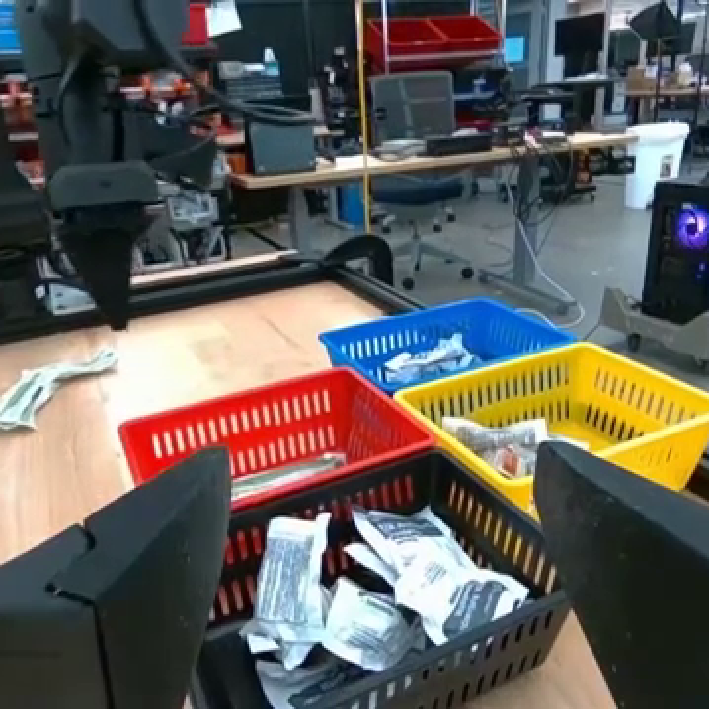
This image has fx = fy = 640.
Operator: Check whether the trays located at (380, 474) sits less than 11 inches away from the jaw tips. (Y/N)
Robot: Y
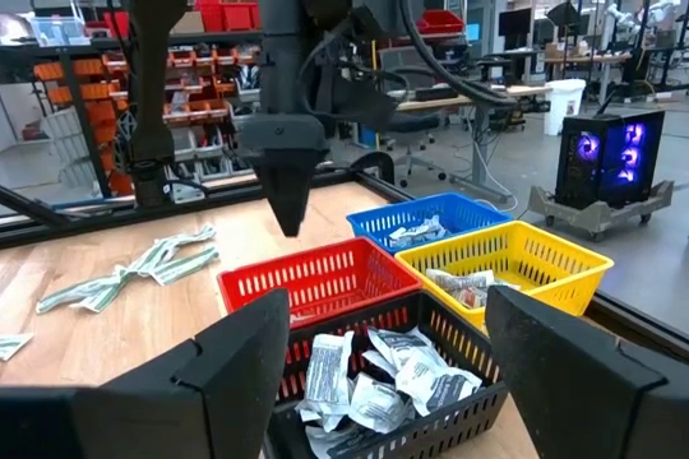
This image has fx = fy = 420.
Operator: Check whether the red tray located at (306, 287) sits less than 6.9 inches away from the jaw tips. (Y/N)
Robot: N
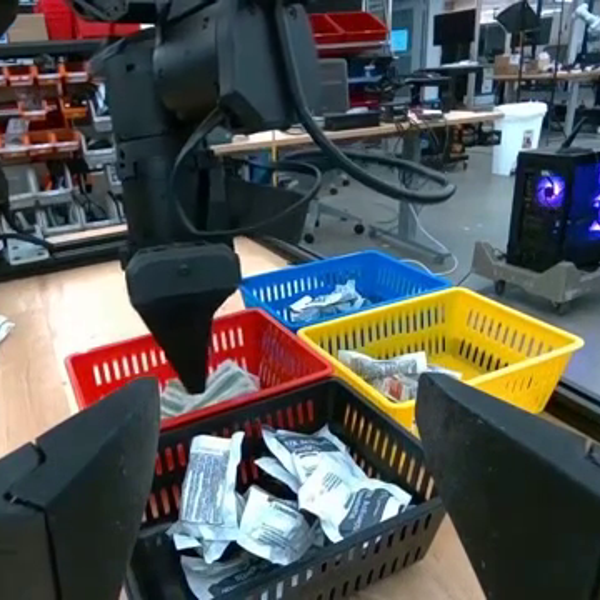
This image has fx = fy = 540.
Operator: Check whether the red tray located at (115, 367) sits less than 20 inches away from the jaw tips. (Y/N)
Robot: Y
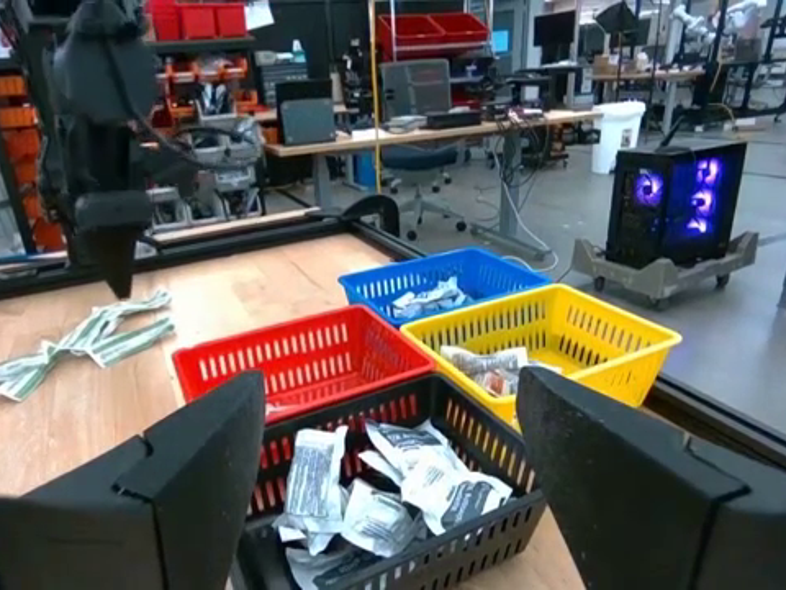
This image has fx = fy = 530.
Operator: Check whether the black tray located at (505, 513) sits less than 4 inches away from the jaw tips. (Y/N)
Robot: N
